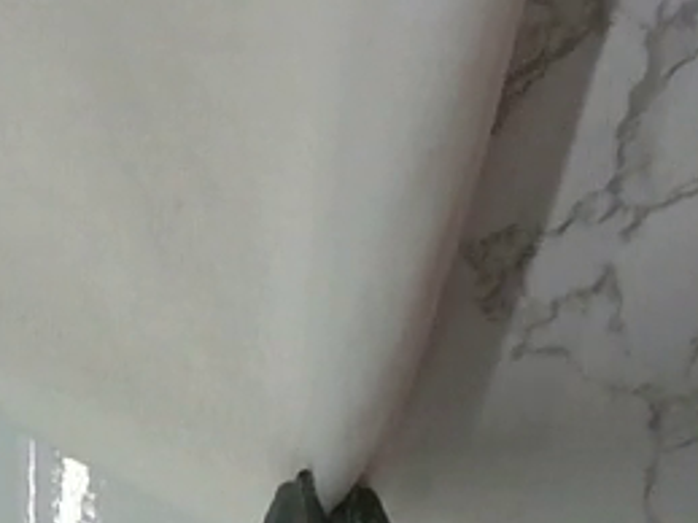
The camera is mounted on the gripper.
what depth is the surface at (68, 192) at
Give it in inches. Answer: 6.3 inches
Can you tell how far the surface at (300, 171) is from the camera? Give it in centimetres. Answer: 14.0 centimetres
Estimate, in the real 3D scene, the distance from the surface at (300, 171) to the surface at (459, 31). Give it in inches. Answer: 1.1 inches
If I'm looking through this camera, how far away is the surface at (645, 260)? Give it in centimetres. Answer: 12.7 centimetres
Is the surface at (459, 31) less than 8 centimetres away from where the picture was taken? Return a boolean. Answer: False
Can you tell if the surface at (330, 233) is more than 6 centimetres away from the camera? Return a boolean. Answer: True
